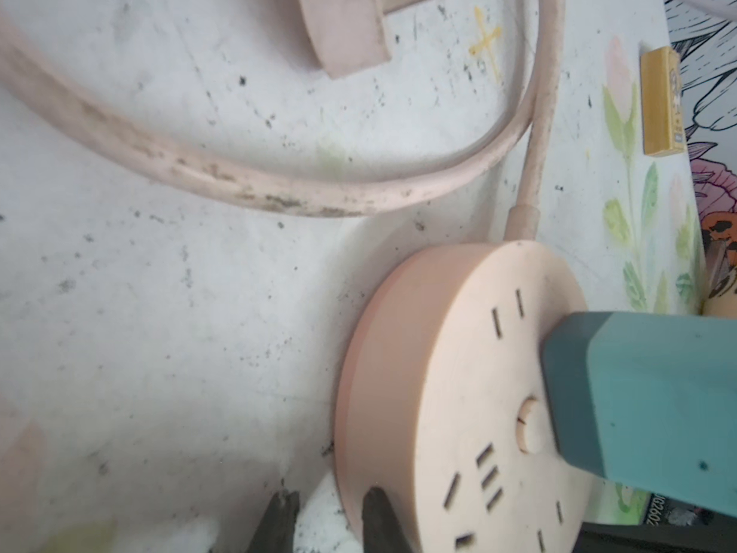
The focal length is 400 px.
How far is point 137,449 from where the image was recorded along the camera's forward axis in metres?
0.074

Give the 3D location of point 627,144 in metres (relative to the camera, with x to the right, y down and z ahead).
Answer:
(0.157, -0.076, 0.266)

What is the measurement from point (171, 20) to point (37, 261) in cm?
5.0

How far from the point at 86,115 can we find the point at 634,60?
0.319m

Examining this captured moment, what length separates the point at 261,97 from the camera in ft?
0.297

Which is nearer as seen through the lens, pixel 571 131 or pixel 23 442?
pixel 23 442

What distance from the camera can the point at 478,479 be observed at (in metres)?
0.100

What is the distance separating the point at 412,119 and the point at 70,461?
0.117 meters

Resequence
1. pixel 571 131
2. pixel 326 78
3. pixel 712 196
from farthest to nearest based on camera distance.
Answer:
pixel 712 196, pixel 571 131, pixel 326 78

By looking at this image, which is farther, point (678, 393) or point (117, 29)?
point (678, 393)

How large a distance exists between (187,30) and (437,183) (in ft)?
0.233

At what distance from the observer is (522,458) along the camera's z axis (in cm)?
11.5

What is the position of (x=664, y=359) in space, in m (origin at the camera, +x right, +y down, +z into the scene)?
(0.070, 0.019, 0.103)

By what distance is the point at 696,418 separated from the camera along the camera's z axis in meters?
0.100

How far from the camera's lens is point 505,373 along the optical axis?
110 mm

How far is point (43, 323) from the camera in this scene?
6.4 centimetres

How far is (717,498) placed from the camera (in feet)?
0.345

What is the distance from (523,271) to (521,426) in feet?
0.129

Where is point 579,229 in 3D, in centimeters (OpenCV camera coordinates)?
(10.5, -2.2, 21.7)

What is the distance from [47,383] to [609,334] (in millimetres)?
131

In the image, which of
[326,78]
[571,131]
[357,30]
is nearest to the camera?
[357,30]

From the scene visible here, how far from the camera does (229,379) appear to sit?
87 mm

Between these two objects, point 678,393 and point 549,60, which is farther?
point 549,60
